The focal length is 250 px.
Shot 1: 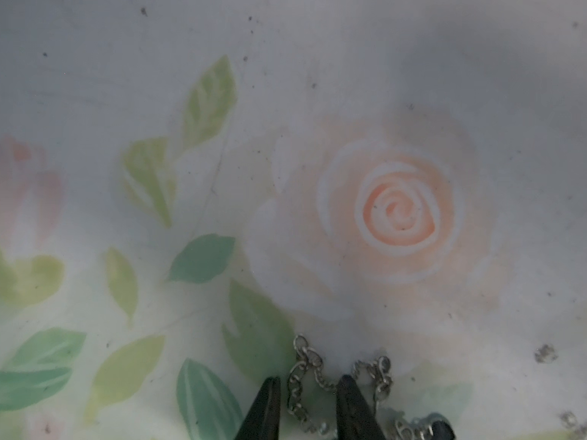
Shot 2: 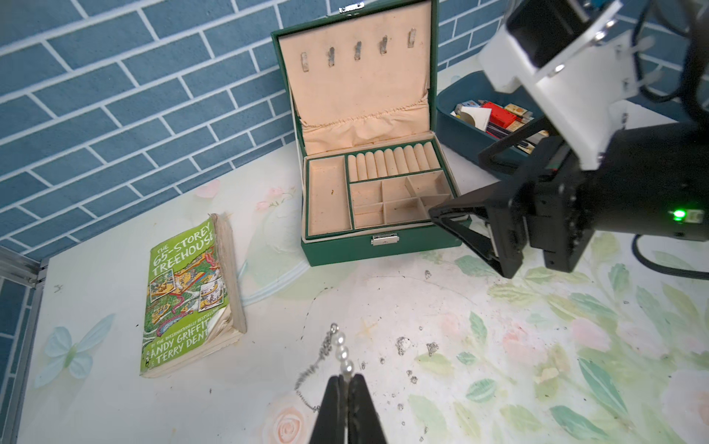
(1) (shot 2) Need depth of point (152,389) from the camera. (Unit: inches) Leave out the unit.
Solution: 12.8
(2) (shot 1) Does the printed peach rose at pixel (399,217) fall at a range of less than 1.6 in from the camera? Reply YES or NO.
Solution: NO.
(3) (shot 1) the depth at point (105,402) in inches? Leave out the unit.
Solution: 3.8
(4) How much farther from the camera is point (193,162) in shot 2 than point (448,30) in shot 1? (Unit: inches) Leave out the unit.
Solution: 16.5
